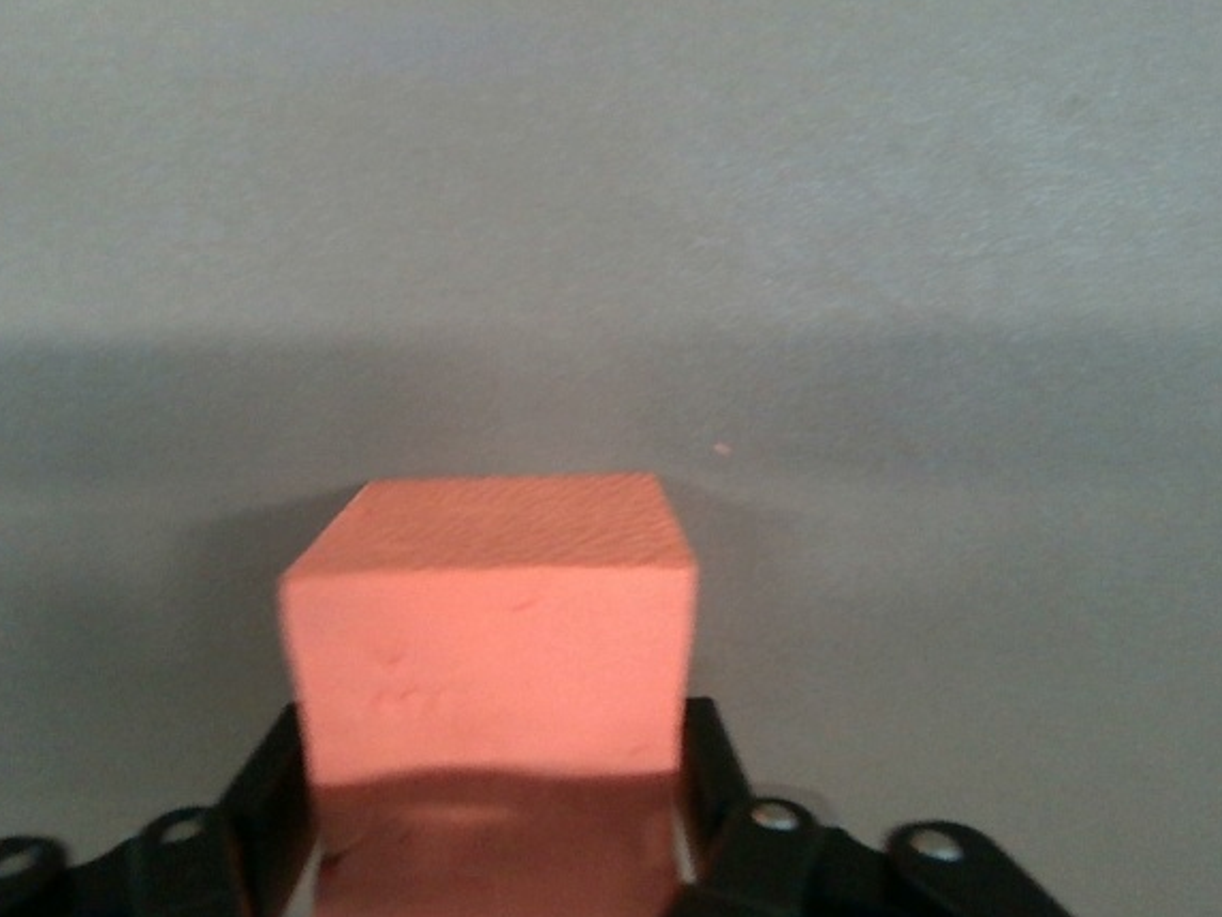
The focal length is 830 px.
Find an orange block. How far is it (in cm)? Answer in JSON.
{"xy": [488, 629], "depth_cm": 11.9}
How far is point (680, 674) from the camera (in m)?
0.124
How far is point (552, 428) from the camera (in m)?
0.169
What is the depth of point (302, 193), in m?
0.160
